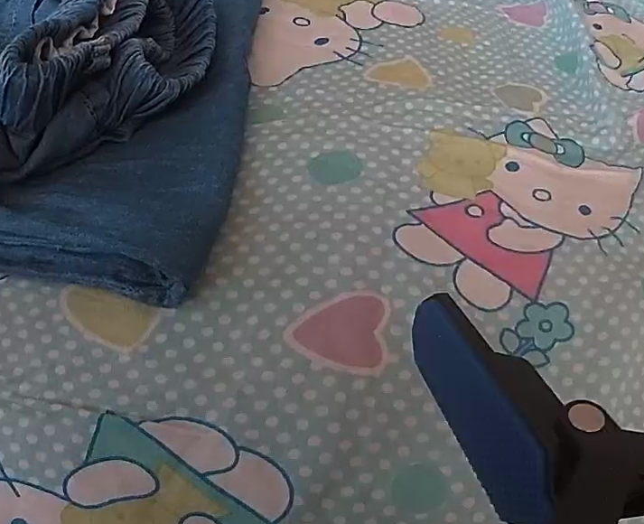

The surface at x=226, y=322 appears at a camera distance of 180 mm.
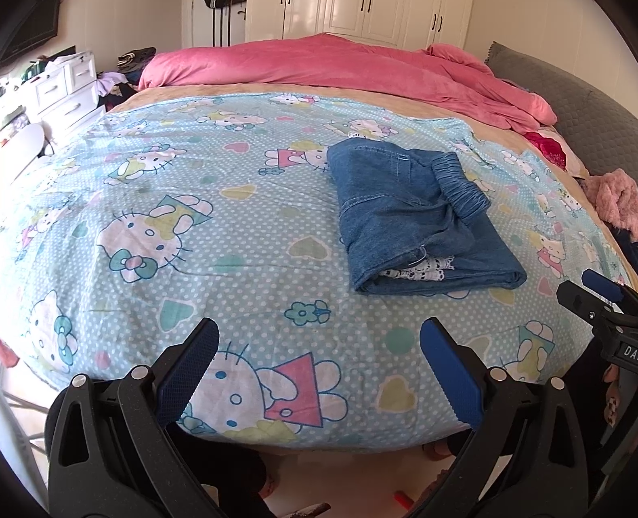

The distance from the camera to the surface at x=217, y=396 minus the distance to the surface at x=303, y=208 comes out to -101 mm.
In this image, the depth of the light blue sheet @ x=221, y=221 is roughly 208 mm.
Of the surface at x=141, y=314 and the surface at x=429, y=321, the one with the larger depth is the surface at x=141, y=314.
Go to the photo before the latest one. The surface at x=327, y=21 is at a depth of 286 mm.
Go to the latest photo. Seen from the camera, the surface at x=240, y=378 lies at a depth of 139 mm.
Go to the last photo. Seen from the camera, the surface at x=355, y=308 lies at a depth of 170 mm.
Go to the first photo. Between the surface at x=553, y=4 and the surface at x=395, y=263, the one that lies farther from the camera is the surface at x=553, y=4.
